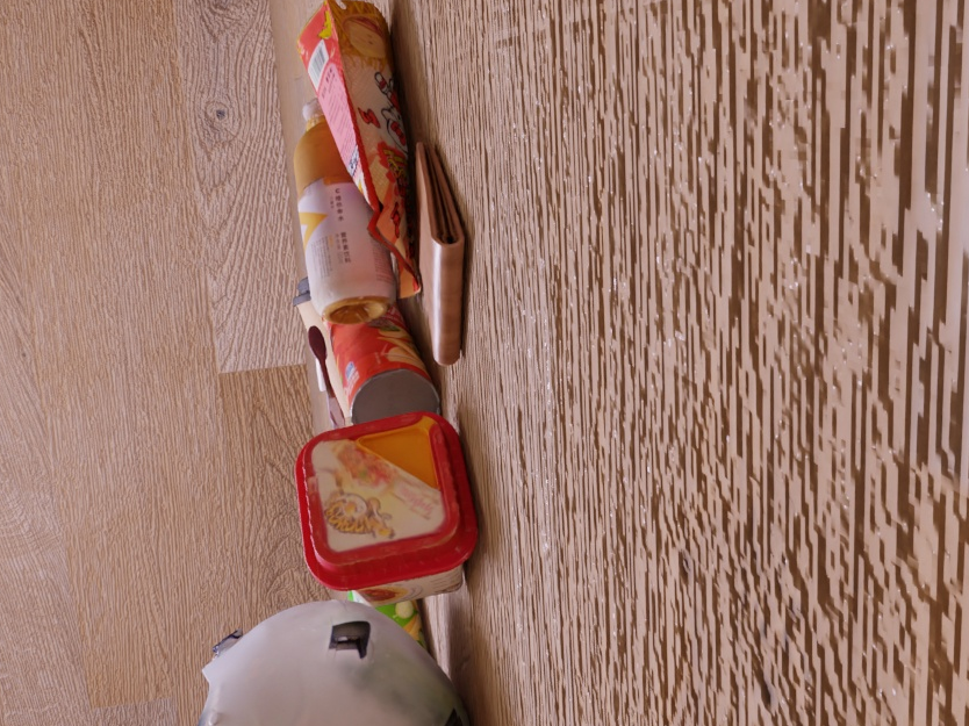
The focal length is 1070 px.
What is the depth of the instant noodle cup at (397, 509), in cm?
74.9
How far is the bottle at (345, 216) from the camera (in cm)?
86.1
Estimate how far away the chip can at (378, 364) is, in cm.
88.5
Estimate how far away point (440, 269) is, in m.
0.684
